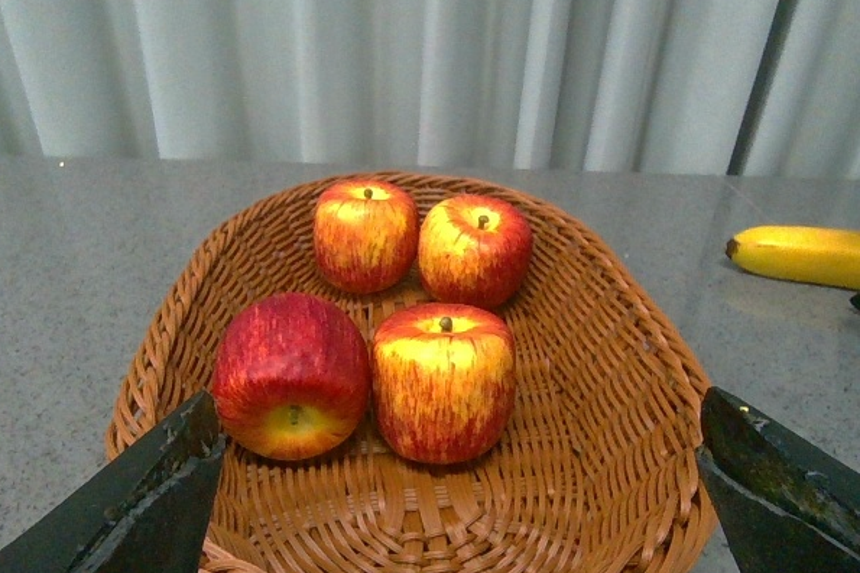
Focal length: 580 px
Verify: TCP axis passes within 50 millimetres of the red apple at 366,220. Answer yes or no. no
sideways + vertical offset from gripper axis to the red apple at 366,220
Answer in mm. 27 millimetres to the left, 79 millimetres down
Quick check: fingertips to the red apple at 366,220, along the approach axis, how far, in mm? 249 millimetres
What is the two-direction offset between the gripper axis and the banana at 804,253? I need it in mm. 297 millimetres to the right, 130 millimetres down
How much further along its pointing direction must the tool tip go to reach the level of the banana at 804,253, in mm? 301 millimetres
